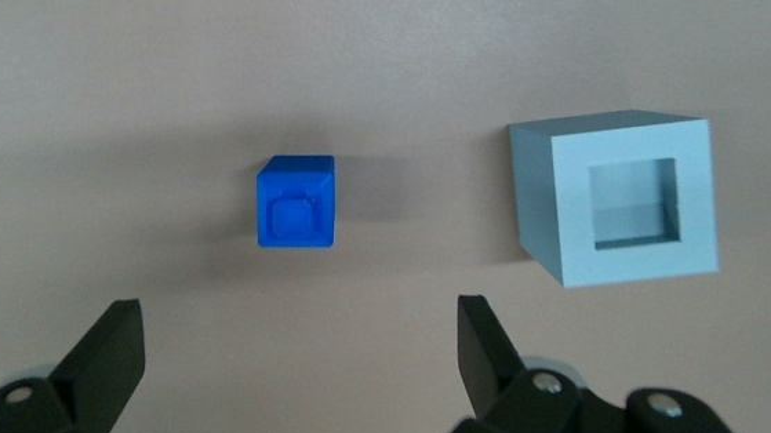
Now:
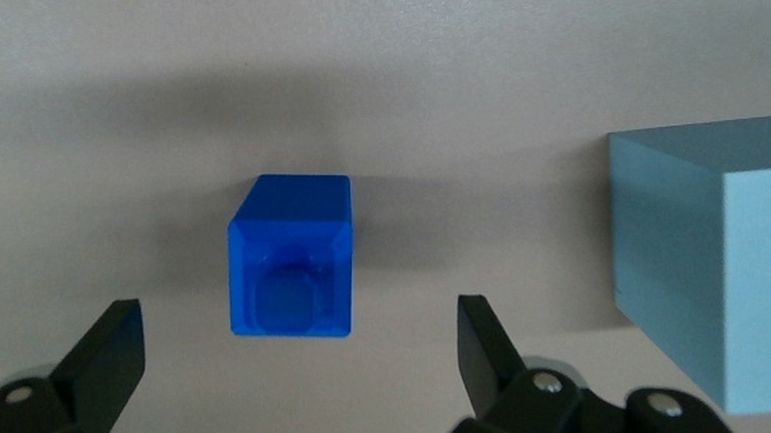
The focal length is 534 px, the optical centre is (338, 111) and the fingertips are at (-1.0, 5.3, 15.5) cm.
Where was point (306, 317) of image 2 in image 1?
[305, 229]
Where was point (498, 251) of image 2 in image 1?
[437, 207]
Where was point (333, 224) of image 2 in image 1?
[321, 174]
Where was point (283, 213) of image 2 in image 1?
[290, 170]
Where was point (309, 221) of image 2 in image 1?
[306, 172]
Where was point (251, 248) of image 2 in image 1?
[270, 191]
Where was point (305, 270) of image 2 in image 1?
[304, 198]
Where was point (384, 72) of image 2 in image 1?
[356, 85]
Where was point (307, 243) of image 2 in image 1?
[305, 185]
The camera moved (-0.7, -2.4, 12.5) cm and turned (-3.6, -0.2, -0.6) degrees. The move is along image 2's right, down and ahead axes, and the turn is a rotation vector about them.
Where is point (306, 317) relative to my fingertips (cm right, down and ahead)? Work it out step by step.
Match in image 1: (305, 229)
Lens distortion: small
With the camera's turn undone = (305, 229) rotated by (3.6, 0.2, 0.6) degrees = (306, 194)
Disparity in y = 194 − 317 = -123 px
Pixels from centre = 194 − 111 = 83 px
Depth = (focal length × move down − pixels from centre × move ahead) ÷ disparity = (534 × (-2.4) − 83 × 12.5) ÷ (-123) = (-1281.6 − 1037.5) ÷ (-123) = -2319.1 ÷ (-123) = 18.9 cm
Right of the camera = (x − centre x) × depth ÷ focal length = (306 − 338) × 18.9 ÷ 534 = -1.1 cm
Down from the camera = (y − centre y) × depth ÷ focal length = (317 − 111) × 18.9 ÷ 534 = 7.3 cm
From the fingertips = (right, down, depth) − fingertips = (-1.1, 7.3, 18.9) − (-1.0, 5.3, 15.5) = (-0.1, 2.0, 3.4) cm
Between the fingers? no
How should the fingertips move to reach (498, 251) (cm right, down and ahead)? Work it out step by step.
Match in image 1: (437, 207)
Lens distortion: small
With the camera's turn undone = (437, 207) rotated by (3.6, 0.2, 0.6) degrees = (437, 174)
Disparity in y = 174 − 251 = -77 px
Pixels from centre = 174 − 111 = 63 px
Depth = (focal length × move down − pixels from centre × move ahead) ÷ disparity = (534 × (-2.4) − 63 × 12.5) ÷ (-77) = (-1281.6 − 787.5) ÷ (-77) = -2069.1 ÷ (-77) = 26.9 cm
Right of the camera = (x − centre x) × depth ÷ focal length = (498 − 338) × 26.9 ÷ 534 = 8.1 cm
Down from the camera = (y − centre y) × depth ÷ focal length = (251 − 111) × 26.9 ÷ 534 = 7.1 cm
From the fingertips = (right, down, depth) − fingertips = (8.1, 7.1, 26.9) − (-1.0, 5.3, 15.5) = (9.1, 1.8, 11.4) cm
Between the fingers? no
